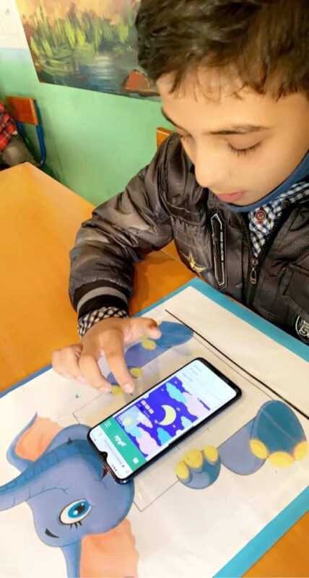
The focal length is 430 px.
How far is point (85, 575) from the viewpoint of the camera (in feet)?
1.09

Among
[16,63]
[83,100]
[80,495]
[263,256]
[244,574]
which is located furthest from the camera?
[16,63]

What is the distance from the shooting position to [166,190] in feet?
2.13

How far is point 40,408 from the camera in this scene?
0.46m

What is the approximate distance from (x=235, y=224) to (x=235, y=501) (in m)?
0.35

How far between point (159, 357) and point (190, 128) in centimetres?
25

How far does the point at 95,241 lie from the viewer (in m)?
0.67

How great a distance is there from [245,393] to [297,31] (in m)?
0.32

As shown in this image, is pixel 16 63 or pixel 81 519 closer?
pixel 81 519

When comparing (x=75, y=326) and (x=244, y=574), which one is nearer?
(x=244, y=574)

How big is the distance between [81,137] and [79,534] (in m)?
1.18

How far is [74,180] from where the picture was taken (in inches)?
60.3

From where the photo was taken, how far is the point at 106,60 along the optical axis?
930 mm

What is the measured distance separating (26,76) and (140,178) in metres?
1.07

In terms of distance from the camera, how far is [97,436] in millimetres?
415

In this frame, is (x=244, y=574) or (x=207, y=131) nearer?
(x=244, y=574)

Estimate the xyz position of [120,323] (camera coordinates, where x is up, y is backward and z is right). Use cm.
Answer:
(-4, -52, -4)

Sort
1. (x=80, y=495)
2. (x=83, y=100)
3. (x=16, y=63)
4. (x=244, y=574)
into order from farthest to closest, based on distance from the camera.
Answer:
1. (x=16, y=63)
2. (x=83, y=100)
3. (x=80, y=495)
4. (x=244, y=574)

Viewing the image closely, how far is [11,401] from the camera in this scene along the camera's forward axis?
48cm

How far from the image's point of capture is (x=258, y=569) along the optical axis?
32cm

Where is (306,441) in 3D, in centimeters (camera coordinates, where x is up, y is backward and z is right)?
(-14, -38, 13)

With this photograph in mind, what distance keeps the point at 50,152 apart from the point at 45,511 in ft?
4.84

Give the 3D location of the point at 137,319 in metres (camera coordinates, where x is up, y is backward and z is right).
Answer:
(-0.04, -0.51, -0.02)
